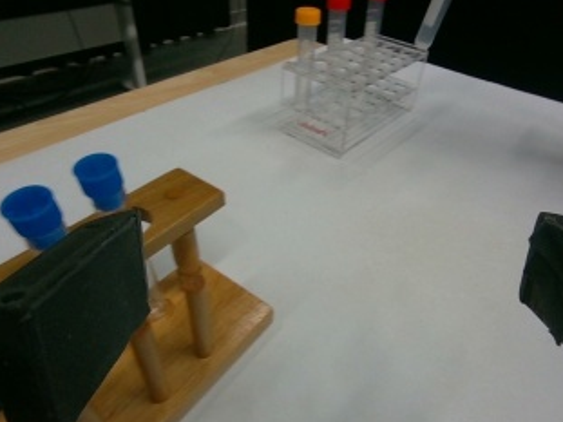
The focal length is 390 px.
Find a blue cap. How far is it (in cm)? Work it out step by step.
Location: (95, 169)
Edges: (82, 188), (120, 177)
Size in the image = sqrt((120 - 82)^2 + (188 - 177)^2) = 40 px
Physical size ≈ 1.4 cm
Distance = focal length * physical size / size in the image = 390 * 1.4 / 40 = 13.7 cm
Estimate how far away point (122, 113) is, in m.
0.475
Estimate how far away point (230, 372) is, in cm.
21.6
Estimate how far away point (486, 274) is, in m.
0.284
